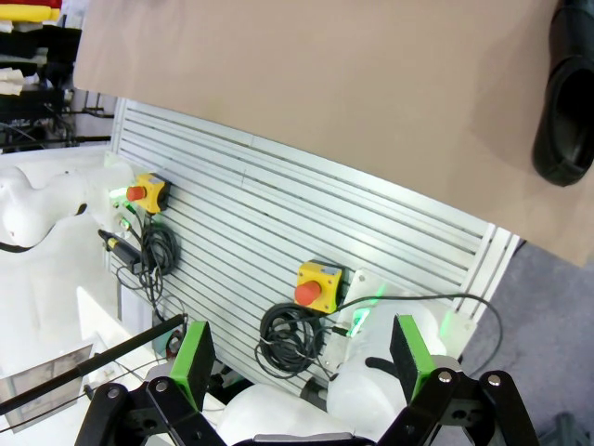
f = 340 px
Looking through the camera, the spot at pixel 552,256 is about 1.023 m away.
Measured from the camera, the closer of the spot at pixel 74,303 and the spot at pixel 247,88 is the spot at pixel 247,88.
Between the spot at pixel 49,323 and the spot at pixel 340,37, the nearer to the camera turns out to be the spot at pixel 340,37.
